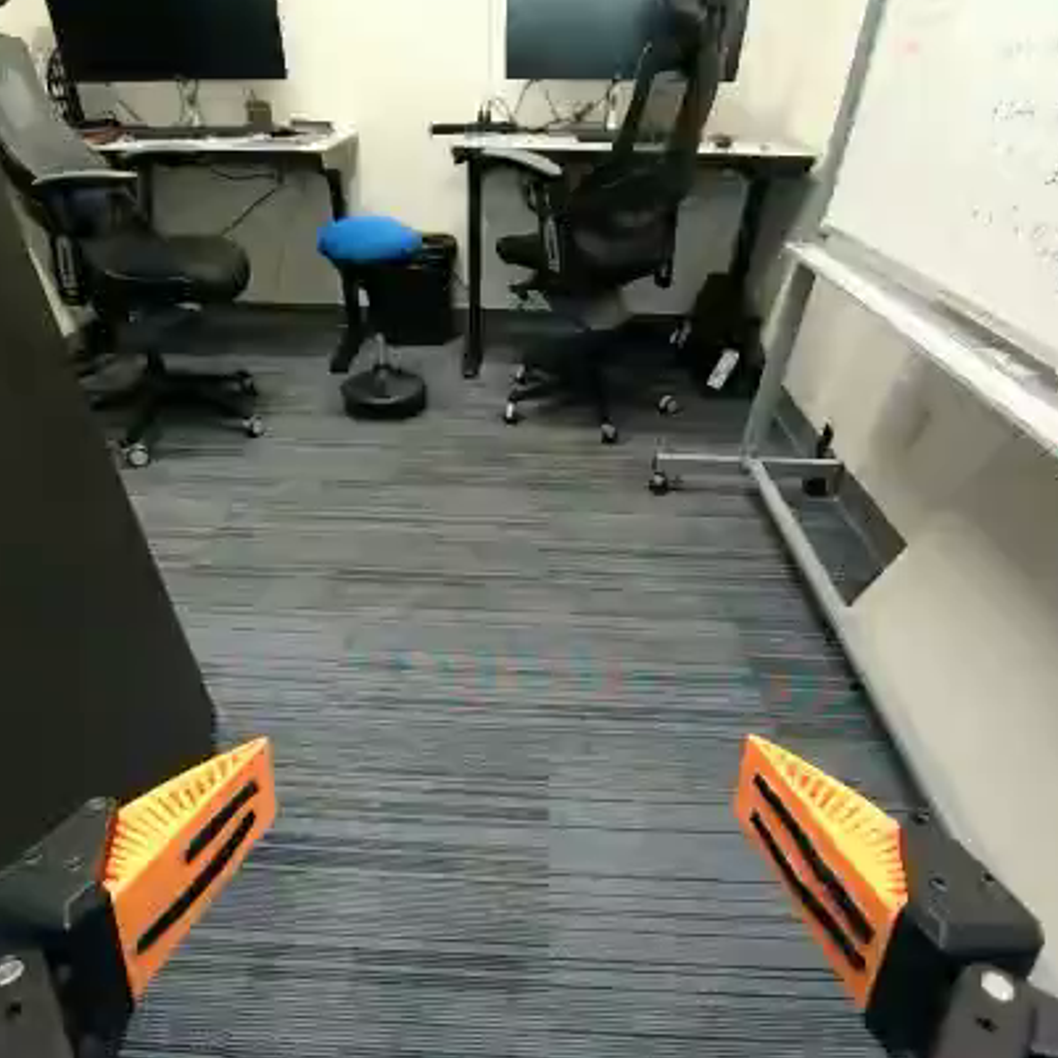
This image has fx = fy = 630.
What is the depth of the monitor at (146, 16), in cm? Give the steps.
Actual size ~ 79.3 cm
Opposite edges: (55, 19), (279, 14)
Apparent size = sqrt((279 - 55)**2 + (19 - 14)**2) = 224 px
Depth = focal length * actual size / apparent size = 630 * 79.3 / 224 = 223.0 cm
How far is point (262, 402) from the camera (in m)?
2.379
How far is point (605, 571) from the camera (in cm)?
163.7
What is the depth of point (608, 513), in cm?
184.7
